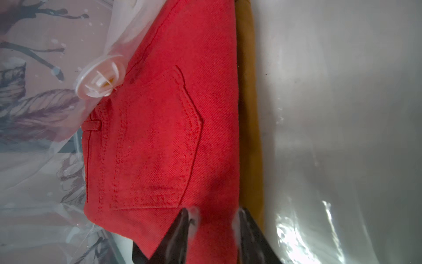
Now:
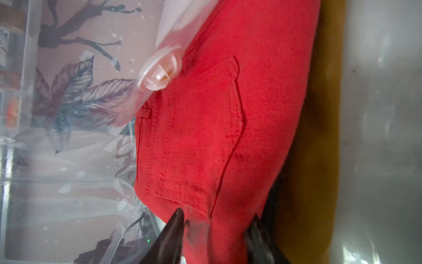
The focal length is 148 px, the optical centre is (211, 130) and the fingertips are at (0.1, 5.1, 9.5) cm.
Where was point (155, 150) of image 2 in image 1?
[107, 163]
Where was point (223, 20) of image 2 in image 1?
[164, 34]
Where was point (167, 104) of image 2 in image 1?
[119, 113]
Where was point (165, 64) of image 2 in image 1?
[105, 71]
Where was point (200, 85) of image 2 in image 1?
[149, 92]
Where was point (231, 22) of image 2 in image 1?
[170, 36]
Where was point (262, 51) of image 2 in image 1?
[203, 64]
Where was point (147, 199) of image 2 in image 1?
[100, 217]
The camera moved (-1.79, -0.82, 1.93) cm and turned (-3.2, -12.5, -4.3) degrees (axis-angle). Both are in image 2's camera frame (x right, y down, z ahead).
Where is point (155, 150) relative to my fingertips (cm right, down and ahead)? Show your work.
Match in image 1: (107, 163)
Lens distortion: small
With the camera's turn undone = (107, 163) rotated by (3.2, 12.5, 4.3) degrees = (149, 145)
Parallax in x = 149 - 155 = -6 px, too small to triangulate
Depth by eye ~ 19.7 cm
Right of the camera ~ -7.4 cm
Down from the camera ~ 2.5 cm
Offset = (right, down, depth) - fingertips = (-7.4, 2.5, 19.7) - (0.1, 5.1, 9.5) = (-7.5, -2.6, 10.2) cm
If I closed now, would that point be between the fingertips? no
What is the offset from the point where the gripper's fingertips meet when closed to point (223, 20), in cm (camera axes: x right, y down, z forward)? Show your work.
Match in image 1: (164, 34)
Lens distortion: small
With the camera's turn undone = (164, 34) rotated by (3.2, 12.5, 4.3) degrees = (204, 24)
Parallax in x = 204 - 223 = -19 px
Pixels from centre = 204 - 211 = -7 px
Depth = (focal length * move right - pixels from centre * move ahead) / parallax = (148 * (-1.79) - (-7) * 1.93) / (-19) = (-264.92 - (-13.51)) / (-19) = -251.41 / (-19) = 13.2 cm
Right of the camera ~ 1.1 cm
Down from the camera ~ -9.1 cm
Offset = (right, down, depth) - fingertips = (1.1, -9.1, 13.2) - (0.1, 5.1, 9.5) = (1.0, -14.2, 3.7) cm
If I closed now, would that point be between the fingertips? no
